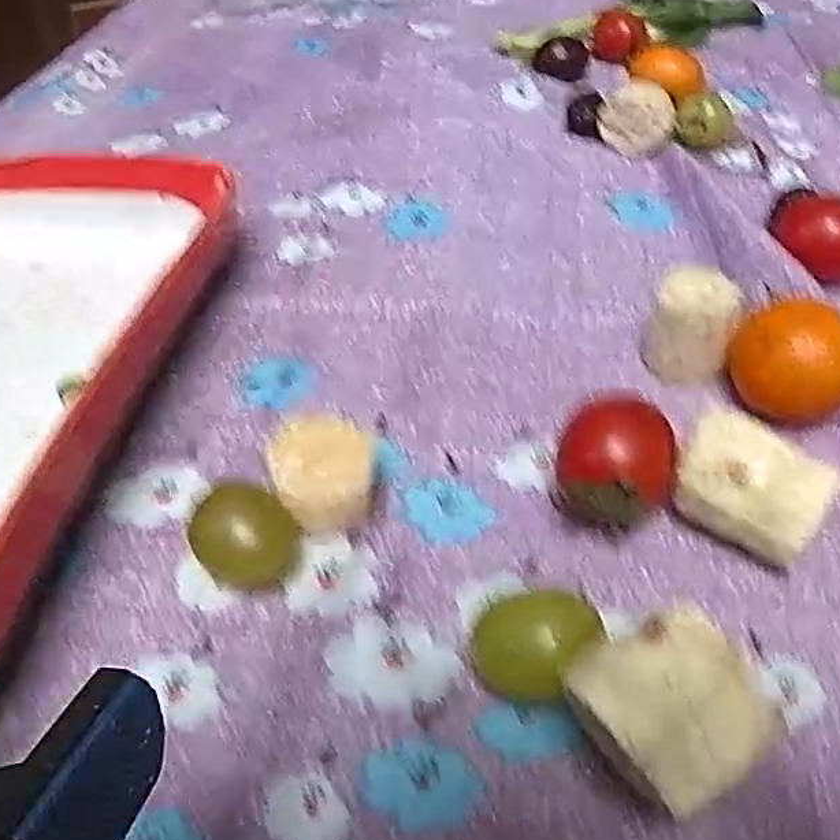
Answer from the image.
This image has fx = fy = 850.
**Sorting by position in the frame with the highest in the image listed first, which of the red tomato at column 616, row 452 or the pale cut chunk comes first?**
The red tomato.

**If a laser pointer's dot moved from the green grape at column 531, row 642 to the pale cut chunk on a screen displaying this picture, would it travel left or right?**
Right.

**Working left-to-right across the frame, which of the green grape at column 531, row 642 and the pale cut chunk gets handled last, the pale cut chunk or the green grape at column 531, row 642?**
The pale cut chunk.

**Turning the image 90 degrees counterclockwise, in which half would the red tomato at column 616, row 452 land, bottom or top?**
Top.

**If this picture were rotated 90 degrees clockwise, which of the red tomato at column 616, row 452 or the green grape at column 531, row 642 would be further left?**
The green grape.

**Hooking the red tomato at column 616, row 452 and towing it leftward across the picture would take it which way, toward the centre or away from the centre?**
Toward the centre.

